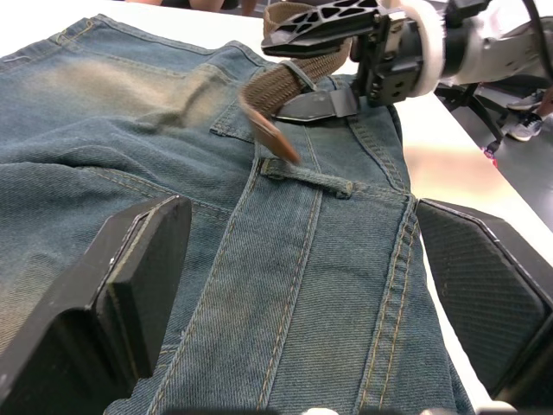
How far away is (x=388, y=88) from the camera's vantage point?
0.261 metres

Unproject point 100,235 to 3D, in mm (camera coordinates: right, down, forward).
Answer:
(-36, 6, 70)

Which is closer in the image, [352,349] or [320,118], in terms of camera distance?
[352,349]

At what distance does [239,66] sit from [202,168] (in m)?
0.206

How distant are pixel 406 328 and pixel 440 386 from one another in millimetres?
26

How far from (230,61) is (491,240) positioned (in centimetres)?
38.7

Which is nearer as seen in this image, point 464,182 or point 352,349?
point 352,349

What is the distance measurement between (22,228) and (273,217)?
140mm

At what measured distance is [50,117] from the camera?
0.281 meters

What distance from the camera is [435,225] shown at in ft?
0.301

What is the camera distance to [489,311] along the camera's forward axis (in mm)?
69

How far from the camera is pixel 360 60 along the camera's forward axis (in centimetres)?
26.2

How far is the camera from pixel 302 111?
28.9 centimetres

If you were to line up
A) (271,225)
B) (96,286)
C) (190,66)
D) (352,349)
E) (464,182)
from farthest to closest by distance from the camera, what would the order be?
(190,66), (464,182), (271,225), (352,349), (96,286)

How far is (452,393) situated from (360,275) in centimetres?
6.4

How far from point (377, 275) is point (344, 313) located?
3.1cm

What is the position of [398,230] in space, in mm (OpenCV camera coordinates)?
(75, 15, 207)

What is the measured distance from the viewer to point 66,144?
8.94 inches

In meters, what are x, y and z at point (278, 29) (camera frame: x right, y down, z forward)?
(0.002, -0.118, 0.227)

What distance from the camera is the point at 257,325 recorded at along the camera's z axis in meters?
0.159

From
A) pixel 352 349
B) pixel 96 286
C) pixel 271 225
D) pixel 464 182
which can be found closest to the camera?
pixel 96 286

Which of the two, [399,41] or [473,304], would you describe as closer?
[473,304]

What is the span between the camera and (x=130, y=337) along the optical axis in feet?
0.211
